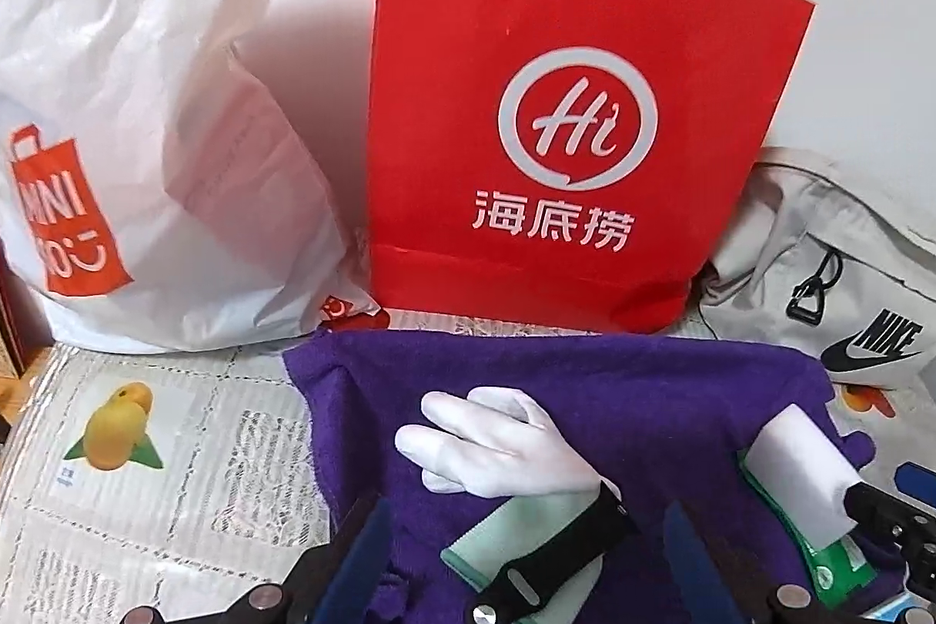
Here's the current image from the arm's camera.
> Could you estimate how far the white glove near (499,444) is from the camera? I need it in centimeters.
around 22.0 cm
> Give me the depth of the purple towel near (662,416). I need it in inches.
around 12.0 in
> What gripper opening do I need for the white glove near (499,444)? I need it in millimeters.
around 83 mm
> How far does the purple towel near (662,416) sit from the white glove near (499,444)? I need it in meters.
around 0.134 m
